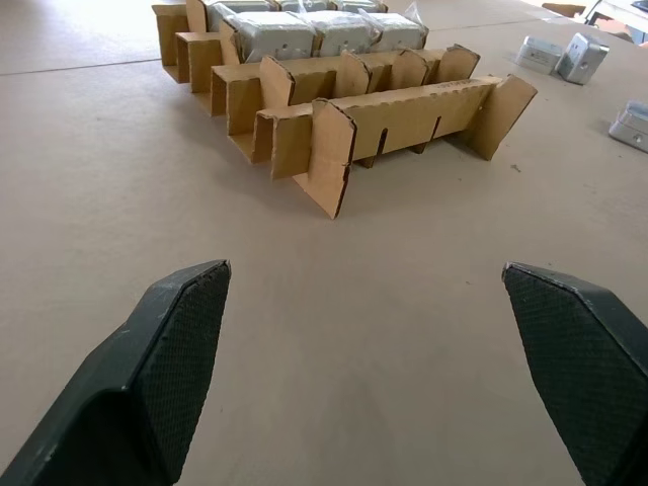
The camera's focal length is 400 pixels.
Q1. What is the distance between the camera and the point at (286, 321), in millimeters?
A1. 139 millimeters

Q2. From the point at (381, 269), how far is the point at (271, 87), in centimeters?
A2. 10.6 centimeters

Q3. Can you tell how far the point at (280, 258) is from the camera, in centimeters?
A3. 16.0 centimeters

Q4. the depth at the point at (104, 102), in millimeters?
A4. 220 millimeters

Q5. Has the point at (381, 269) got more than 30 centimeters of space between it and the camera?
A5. no

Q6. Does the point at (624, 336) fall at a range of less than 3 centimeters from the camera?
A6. no

